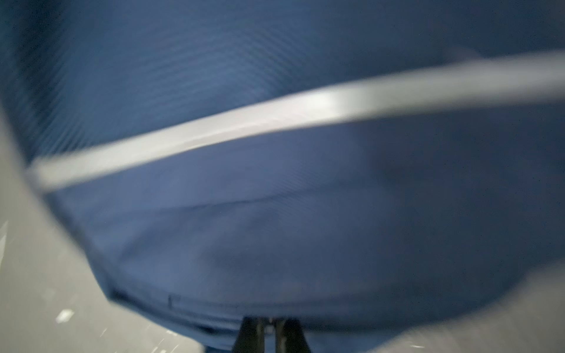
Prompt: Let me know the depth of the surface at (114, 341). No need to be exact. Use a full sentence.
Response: Looking through the camera, the surface at (114, 341) is about 20 centimeters away.

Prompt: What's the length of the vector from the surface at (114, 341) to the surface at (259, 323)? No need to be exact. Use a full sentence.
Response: The surface at (114, 341) and the surface at (259, 323) are 23 centimeters apart.

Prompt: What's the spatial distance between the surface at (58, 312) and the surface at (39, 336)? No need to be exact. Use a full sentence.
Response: The segment joining the surface at (58, 312) and the surface at (39, 336) has a length of 3 centimeters.

